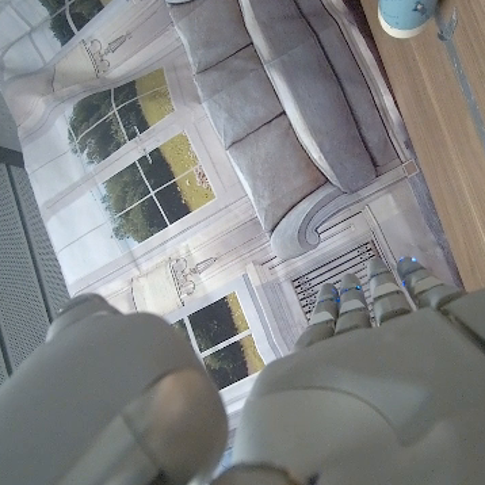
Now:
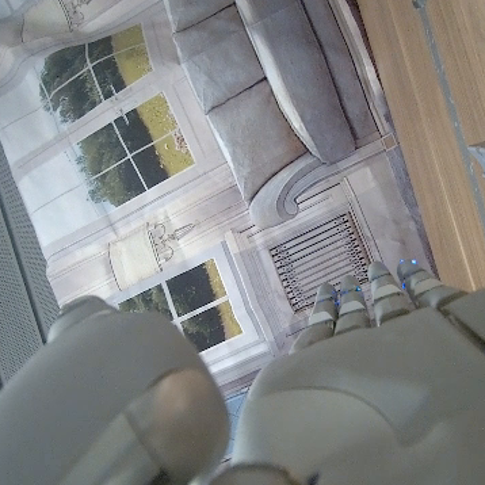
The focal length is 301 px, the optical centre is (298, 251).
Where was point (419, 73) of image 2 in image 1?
[445, 103]
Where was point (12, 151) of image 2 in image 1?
[41, 192]
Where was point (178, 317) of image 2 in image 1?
[200, 353]
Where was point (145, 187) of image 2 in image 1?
[167, 223]
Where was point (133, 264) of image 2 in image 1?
[155, 300]
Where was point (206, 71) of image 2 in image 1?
[226, 108]
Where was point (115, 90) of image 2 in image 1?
[139, 131]
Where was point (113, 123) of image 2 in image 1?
[136, 163]
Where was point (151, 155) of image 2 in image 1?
[173, 191]
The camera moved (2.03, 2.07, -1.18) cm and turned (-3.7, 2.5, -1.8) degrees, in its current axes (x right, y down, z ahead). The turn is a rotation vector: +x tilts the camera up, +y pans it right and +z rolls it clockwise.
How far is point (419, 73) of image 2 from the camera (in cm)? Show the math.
Same point in image 1: (445, 103)
Lens distortion: small, but non-square pixels can throw off triangulation
Estimated depth ≈ 41.7 cm
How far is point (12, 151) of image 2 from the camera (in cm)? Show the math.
Same point in image 1: (41, 192)
Lens distortion: small, but non-square pixels can throw off triangulation
Estimated depth ≈ 73.6 cm
